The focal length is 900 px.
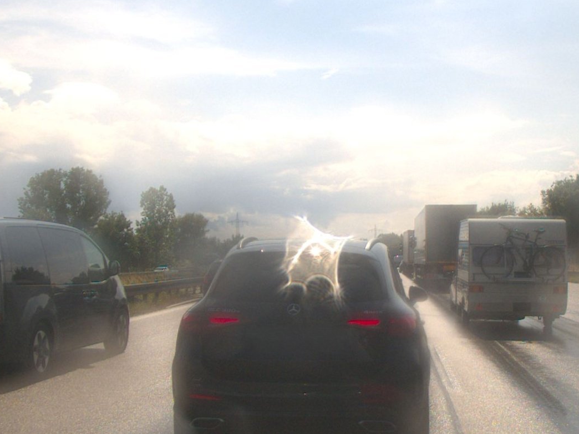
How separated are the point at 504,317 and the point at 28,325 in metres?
11.6

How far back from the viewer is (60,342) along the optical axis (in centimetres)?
1202

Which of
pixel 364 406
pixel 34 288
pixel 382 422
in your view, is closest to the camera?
pixel 364 406

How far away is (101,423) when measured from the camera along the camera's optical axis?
820 centimetres

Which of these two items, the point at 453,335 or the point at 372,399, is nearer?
the point at 372,399

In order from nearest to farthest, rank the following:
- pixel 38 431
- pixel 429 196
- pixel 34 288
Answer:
pixel 38 431 → pixel 34 288 → pixel 429 196

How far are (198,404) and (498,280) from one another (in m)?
13.8

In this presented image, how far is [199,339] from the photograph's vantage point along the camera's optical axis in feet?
19.4

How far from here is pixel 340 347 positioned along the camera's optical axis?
5.79 m

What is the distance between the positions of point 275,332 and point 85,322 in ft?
24.6

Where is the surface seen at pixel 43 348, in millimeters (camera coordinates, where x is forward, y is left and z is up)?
(11445, 3089, -1590)

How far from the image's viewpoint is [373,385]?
5773 millimetres

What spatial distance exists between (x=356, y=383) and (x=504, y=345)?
13.9 meters

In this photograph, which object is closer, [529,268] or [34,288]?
[34,288]

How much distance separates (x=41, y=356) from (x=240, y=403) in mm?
6197

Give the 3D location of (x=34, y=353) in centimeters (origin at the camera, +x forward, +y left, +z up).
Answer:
(1105, 309, -158)

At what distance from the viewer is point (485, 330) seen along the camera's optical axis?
18900 mm

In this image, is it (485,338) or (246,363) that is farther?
(485,338)

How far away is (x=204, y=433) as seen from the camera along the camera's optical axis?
583cm

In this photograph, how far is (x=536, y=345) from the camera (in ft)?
52.0

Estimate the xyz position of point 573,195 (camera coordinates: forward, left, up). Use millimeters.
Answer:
(76389, -24619, 1752)

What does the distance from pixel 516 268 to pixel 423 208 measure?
986 inches

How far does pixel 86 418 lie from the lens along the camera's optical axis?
28.3ft
